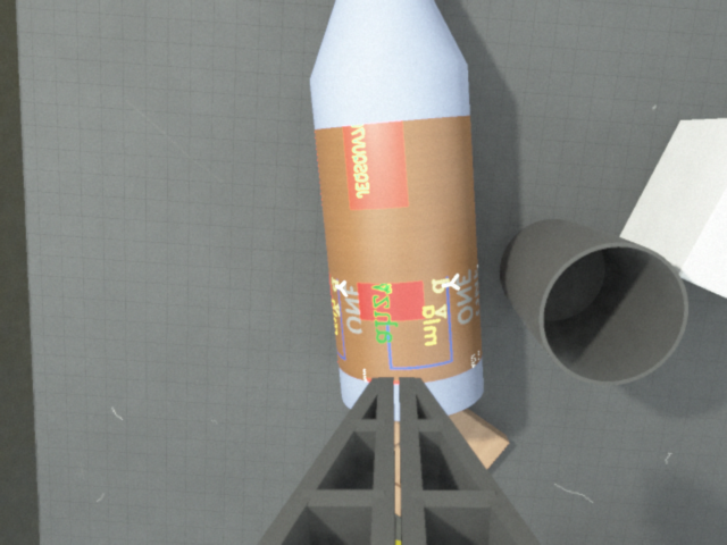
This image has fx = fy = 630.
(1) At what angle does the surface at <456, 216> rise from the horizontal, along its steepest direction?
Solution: 42°
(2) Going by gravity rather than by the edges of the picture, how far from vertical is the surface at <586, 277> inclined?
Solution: 90°
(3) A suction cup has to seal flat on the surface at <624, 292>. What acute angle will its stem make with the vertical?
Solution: 88°
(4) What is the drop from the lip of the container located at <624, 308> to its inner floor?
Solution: 6.9 centimetres
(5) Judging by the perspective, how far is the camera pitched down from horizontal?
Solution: 78°
